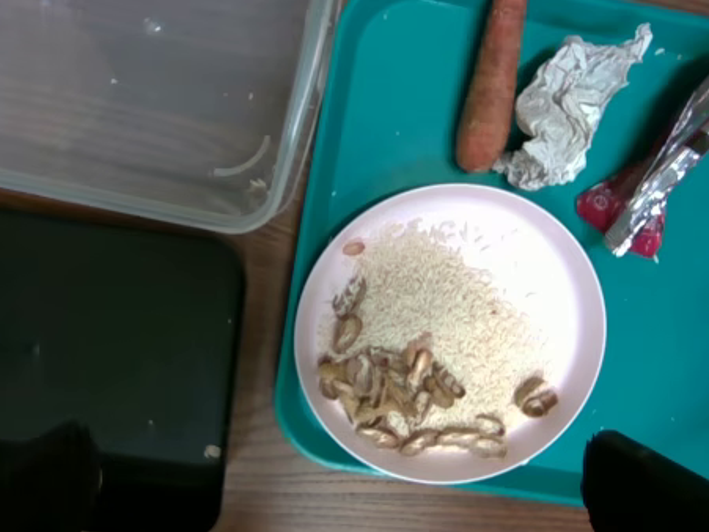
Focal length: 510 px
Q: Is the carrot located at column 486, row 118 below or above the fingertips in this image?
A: above
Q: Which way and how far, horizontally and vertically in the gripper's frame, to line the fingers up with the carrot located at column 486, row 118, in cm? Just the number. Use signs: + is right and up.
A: [7.8, 2.4]
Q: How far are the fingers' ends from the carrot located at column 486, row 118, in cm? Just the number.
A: 22.6
